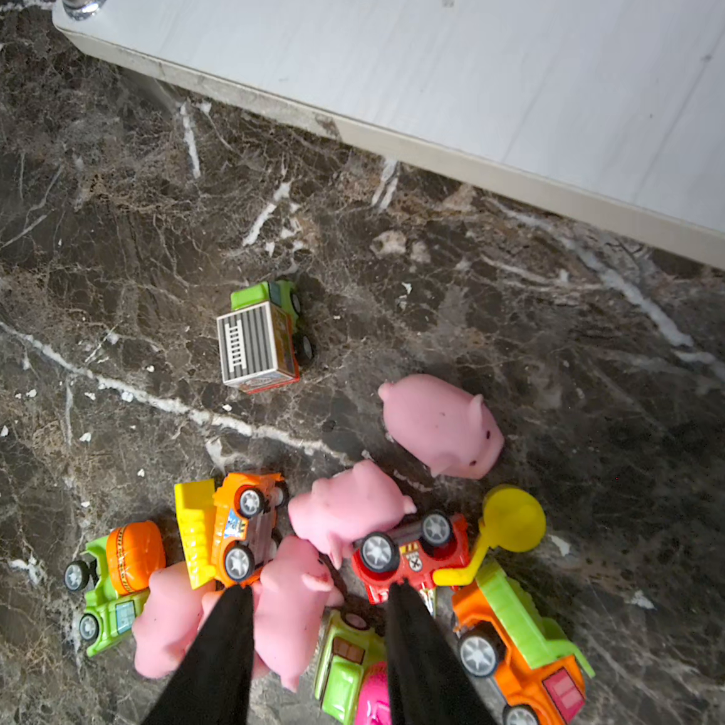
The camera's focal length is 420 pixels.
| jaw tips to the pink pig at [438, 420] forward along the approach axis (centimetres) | 7.0 |
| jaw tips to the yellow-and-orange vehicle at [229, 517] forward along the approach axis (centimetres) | 7.1 |
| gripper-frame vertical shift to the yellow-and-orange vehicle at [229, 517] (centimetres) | down: 4.9 |
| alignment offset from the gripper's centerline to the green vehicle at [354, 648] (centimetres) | right: 1.5 / down: 7.7 |
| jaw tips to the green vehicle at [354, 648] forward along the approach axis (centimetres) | 3.6 |
